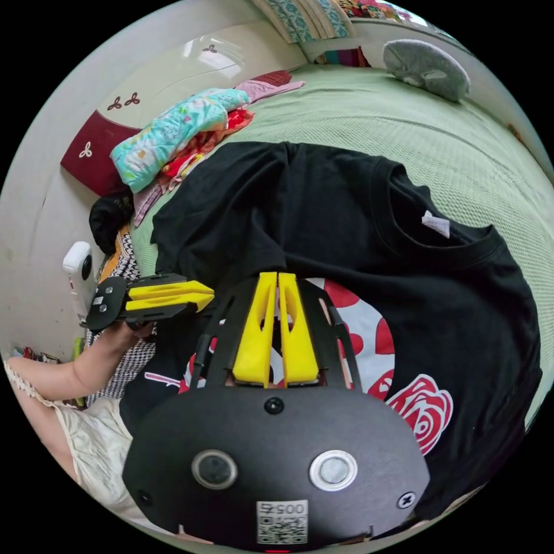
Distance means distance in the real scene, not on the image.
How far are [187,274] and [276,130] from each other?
14.48 inches

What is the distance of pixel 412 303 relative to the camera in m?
0.118

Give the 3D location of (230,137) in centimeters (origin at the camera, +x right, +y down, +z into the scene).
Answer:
(-14.4, -43.2, 39.7)

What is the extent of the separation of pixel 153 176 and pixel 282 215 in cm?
50.1

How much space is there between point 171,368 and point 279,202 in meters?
0.312

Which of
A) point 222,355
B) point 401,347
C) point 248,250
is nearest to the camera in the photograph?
point 222,355

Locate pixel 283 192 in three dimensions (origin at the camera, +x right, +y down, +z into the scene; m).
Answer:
(0.009, -0.117, 0.212)

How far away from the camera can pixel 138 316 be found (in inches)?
5.32

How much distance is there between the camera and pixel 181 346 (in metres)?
0.225

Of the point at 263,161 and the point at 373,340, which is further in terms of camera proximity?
the point at 263,161

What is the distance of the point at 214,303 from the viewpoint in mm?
220

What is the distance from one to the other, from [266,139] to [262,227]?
0.855 ft

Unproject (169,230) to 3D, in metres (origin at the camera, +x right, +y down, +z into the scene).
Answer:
(-0.237, -0.103, 0.312)

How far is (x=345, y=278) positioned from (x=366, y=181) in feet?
0.388

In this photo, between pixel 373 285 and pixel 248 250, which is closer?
pixel 373 285

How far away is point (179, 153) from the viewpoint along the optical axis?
38.7 centimetres

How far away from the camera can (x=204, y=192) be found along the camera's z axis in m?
0.281

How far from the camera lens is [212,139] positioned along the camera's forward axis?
405 mm

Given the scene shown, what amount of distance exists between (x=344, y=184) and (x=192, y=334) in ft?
0.961

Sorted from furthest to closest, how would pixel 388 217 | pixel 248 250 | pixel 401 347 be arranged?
pixel 248 250 → pixel 388 217 → pixel 401 347

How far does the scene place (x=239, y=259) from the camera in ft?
0.693

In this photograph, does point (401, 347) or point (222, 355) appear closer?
point (222, 355)

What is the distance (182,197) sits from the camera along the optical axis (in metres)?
0.312
